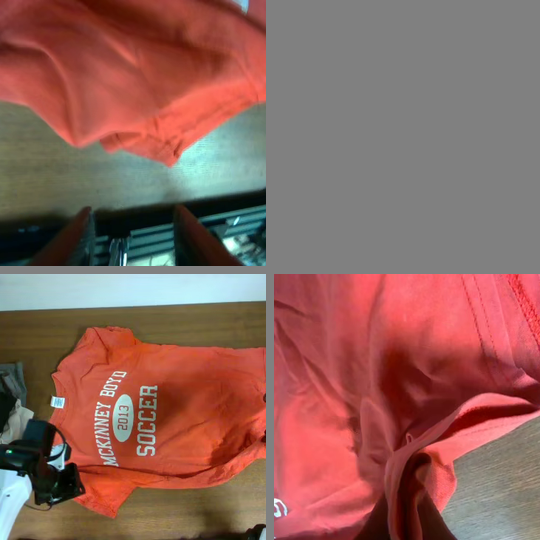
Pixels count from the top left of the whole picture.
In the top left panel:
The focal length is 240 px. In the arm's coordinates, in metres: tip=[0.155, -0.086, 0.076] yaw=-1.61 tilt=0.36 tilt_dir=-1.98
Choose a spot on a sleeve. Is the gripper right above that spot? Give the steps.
Sleeve: at (121, 82)
Spot straight below the gripper: (98, 128)
Offset right in the image ≈ 0.018 m
Offset up in the image ≈ 0.026 m
Image right, in the arm's axes = (cos(yaw), sin(yaw)) = (cos(-1.61), sin(-1.61)) = (-0.039, -0.999)
Image up, in the arm's axes = (-sin(yaw), cos(yaw)) = (0.999, -0.039)
Move = offset right × image right + offset up × image up = 0.018 × (-0.039, -0.999) + 0.026 × (0.999, -0.039) = (0.025, -0.019) m
New position = tip + move = (0.155, -0.086) + (0.025, -0.019) = (0.180, -0.105) m
Distance to move = √(0.025² + (-0.019)²) = 0.031 m
Lined up (within 0.02 m)? 0.031 ≥ 0.02, so no
